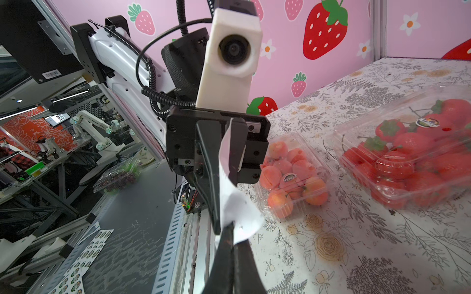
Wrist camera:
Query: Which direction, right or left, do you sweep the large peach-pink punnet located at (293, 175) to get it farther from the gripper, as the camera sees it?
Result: right
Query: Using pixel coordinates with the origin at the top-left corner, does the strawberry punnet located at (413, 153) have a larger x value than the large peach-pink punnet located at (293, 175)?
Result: yes
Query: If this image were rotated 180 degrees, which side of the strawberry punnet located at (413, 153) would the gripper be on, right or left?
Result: right
